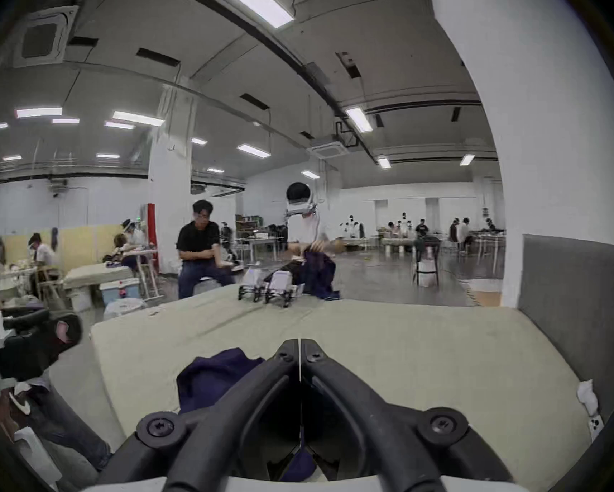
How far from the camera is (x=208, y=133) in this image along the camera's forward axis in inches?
259.23

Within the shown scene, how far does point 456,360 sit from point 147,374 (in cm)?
95.0

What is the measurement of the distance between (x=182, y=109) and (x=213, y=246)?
4.419 metres

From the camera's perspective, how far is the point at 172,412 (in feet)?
0.982

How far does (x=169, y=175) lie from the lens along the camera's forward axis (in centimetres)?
384.6

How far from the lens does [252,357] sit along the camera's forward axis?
0.580 metres

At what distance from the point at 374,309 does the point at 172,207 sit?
4751 millimetres

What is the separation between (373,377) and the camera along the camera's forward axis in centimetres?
46.5

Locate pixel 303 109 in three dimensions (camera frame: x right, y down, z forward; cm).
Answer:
(-7.5, -479.3, 614.2)

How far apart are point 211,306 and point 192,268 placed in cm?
99.7

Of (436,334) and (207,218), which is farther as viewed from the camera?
(207,218)

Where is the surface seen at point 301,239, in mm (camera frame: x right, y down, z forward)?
(-44, -53, 1536)

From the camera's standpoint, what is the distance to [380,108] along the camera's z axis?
391.3cm

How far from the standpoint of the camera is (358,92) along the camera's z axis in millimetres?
5065

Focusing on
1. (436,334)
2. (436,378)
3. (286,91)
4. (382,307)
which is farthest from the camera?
(286,91)

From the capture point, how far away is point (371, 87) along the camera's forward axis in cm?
475.4

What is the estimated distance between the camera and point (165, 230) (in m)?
3.899

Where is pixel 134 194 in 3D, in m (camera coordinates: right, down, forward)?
(-6.837, -2.139, 6.057)

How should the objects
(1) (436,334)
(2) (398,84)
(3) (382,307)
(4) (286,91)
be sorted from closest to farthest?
(1) (436,334)
(3) (382,307)
(2) (398,84)
(4) (286,91)

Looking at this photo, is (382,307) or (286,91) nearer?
(382,307)

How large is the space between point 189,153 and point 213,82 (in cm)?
223.0

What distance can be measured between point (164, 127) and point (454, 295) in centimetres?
647.4

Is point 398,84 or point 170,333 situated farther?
point 398,84
